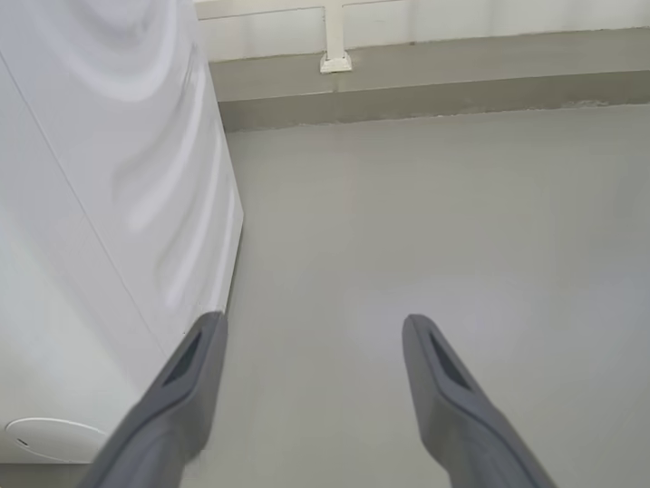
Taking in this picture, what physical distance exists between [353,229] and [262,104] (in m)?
0.391

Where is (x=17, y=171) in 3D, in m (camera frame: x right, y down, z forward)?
(-0.146, -0.034, 0.203)

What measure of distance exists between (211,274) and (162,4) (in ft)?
0.920

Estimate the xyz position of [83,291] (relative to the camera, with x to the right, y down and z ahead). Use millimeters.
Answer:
(-141, 28, 252)

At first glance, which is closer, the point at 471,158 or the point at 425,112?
the point at 471,158

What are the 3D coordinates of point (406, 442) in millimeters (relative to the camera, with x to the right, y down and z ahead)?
(79, 194, 437)

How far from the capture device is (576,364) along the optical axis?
0.492 meters

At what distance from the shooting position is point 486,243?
64.7cm

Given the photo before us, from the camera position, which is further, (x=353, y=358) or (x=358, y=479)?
(x=353, y=358)

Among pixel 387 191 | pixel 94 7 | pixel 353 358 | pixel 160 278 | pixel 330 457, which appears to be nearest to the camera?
pixel 94 7

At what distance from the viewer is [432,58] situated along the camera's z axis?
99.6 cm

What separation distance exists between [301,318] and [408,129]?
516 mm

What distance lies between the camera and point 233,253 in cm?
63.2

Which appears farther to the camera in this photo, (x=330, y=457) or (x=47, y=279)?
(x=330, y=457)

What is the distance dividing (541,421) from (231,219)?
44.3 centimetres

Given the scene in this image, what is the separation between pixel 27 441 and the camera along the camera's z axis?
0.369 metres

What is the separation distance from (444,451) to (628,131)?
37.98 inches

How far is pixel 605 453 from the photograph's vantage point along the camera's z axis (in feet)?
1.374

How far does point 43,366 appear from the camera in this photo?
0.945 ft

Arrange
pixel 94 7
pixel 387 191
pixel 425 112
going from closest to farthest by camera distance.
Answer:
pixel 94 7 → pixel 387 191 → pixel 425 112

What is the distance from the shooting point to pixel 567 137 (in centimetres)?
84.3

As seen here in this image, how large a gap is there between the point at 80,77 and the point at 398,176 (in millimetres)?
600

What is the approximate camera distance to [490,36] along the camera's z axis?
3.450 ft
